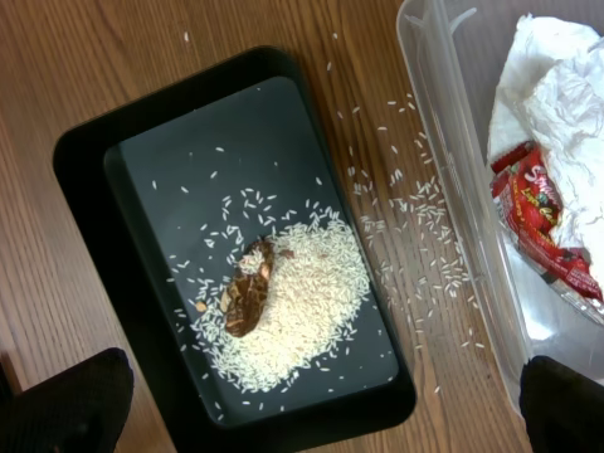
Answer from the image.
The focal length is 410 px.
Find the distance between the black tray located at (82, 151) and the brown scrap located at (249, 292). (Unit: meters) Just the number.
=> 0.157
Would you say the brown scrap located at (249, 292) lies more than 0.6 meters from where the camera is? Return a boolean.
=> False
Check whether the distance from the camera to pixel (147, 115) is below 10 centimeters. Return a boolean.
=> False
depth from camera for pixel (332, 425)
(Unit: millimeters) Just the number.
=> 307
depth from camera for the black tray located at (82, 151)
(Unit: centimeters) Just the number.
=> 30.3
